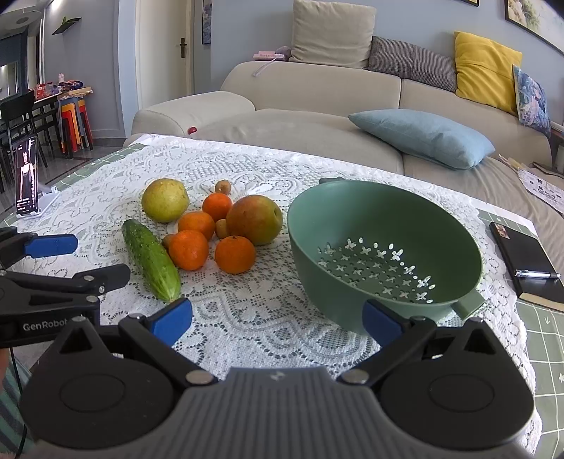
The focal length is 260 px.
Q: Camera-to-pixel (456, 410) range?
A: About 3.8 centimetres.
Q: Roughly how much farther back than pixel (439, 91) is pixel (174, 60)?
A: The gap is 133.8 centimetres.
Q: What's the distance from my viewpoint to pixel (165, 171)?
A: The depth is 53.1 centimetres.
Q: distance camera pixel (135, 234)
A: Roughly 28.4 centimetres.
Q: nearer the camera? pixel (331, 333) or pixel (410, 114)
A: Pixel (331, 333) sits closer.
